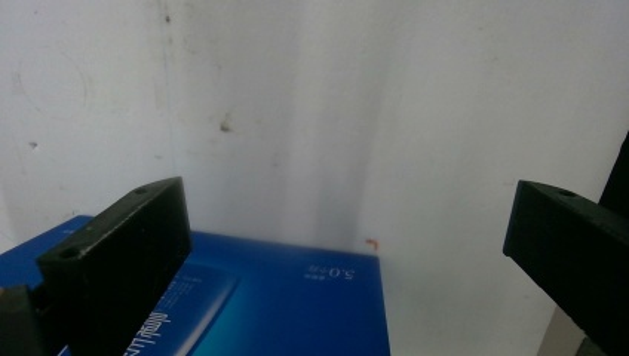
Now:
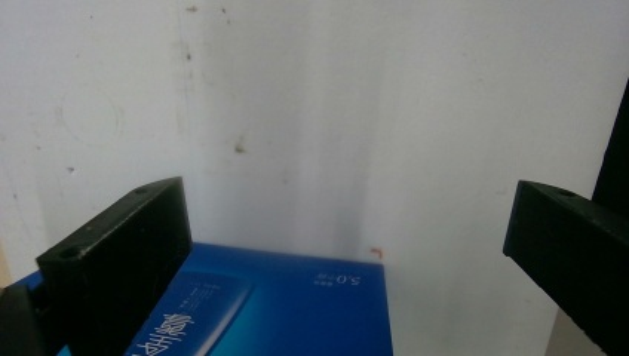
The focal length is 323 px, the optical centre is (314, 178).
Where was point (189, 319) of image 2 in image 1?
[165, 318]
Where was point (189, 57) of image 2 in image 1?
[168, 19]
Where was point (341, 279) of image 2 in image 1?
[334, 272]
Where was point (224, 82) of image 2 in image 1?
[209, 50]
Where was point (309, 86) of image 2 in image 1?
[305, 59]
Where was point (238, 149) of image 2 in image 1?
[223, 127]
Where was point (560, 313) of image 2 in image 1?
[558, 311]
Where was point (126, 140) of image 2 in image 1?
[97, 113]
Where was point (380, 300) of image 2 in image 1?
[376, 296]
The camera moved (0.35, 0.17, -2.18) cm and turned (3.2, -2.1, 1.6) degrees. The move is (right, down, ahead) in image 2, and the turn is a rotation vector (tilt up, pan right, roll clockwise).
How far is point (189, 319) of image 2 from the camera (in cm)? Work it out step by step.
In image 1: (165, 318)
Lens distortion: small
With the camera's turn undone = (165, 318) rotated by (-3.2, 2.1, -1.6) degrees = (180, 342)
Disparity in y = 342 - 319 = 23 px
Pixels from centre = 342 - 178 = 164 px
Depth = (focal length × move down - pixels from centre × move ahead) / disparity = (323 × 0.17 - 164 × (-2.18)) / 23 = (54.91 - (-357.52)) / 23 = 412.43 / 23 = 17.9 cm
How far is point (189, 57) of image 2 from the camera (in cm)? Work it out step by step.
In image 1: (168, 19)
Lens distortion: small
With the camera's turn undone = (168, 19) rotated by (-3.2, 2.1, -1.6) degrees = (181, 47)
Disparity in y = 47 - 57 = -10 px
Pixels from centre = 47 - 178 = -131 px
Depth = (focal length × move down - pixels from centre × move ahead) / disparity = (323 × 0.17 - (-131) × (-2.18)) / (-10) = (54.91 - 285.58) / (-10) = -230.67 / (-10) = 23.1 cm
